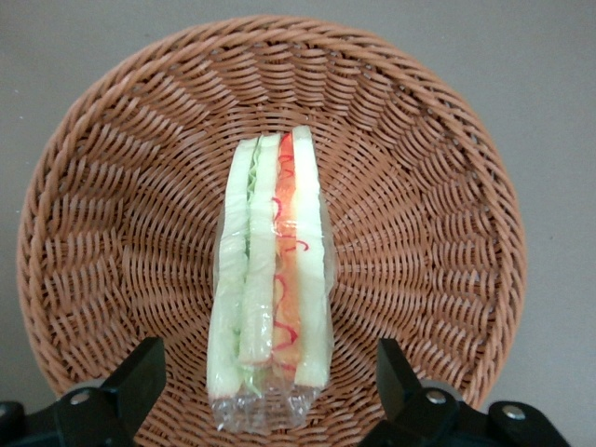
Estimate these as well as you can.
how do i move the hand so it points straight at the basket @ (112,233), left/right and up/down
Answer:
Lining up the fingers on the basket means moving them 11.5 cm to the left and 3.5 cm up.
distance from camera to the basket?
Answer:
The basket has a depth from the camera of 24.4 cm.
